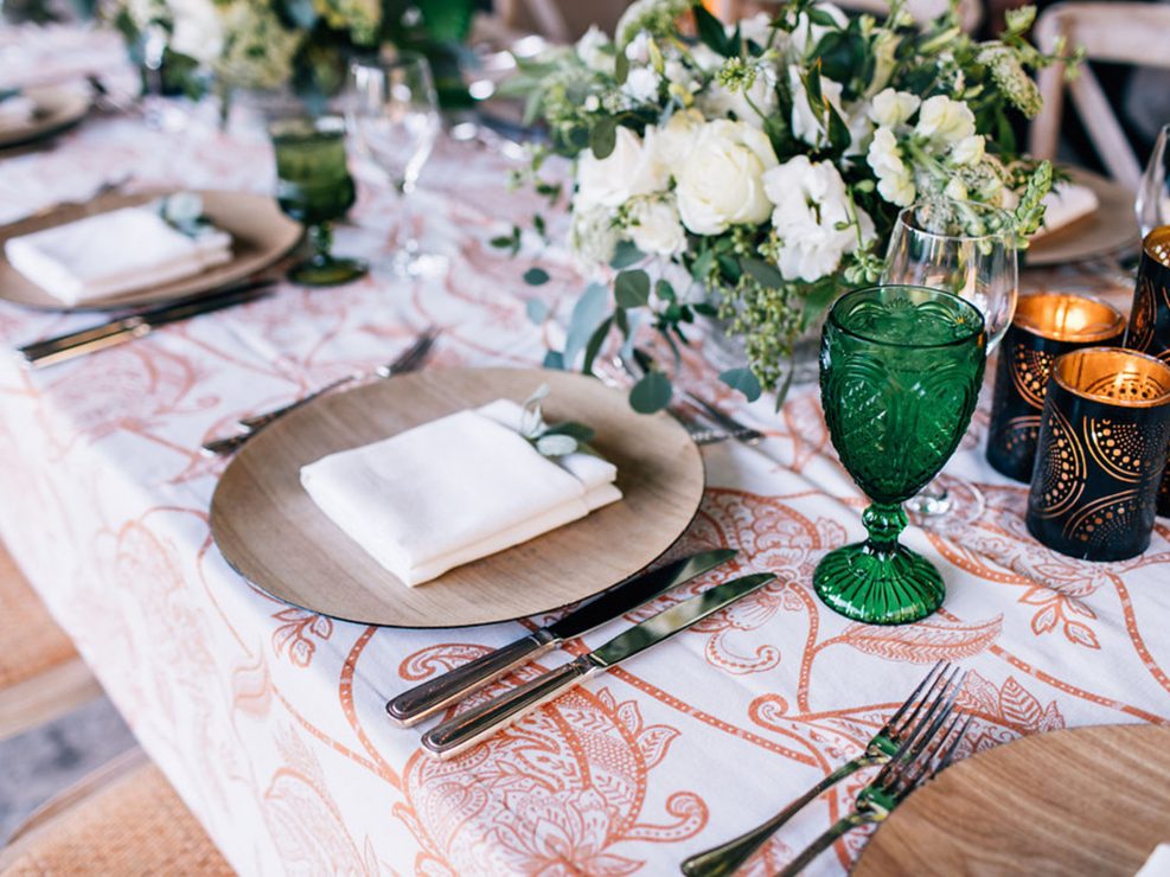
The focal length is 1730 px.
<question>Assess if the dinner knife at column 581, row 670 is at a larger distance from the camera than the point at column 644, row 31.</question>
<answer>No</answer>
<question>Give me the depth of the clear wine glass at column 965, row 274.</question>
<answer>Around 101.6 centimetres.</answer>
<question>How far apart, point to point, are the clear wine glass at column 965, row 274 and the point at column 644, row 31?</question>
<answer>I'd say 32.2 centimetres.</answer>
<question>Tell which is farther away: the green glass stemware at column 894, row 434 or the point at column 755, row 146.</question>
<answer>Probably the point at column 755, row 146.</answer>
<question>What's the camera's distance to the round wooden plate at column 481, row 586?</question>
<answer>99.0 centimetres.</answer>
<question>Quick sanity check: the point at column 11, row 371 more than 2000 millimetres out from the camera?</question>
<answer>No</answer>
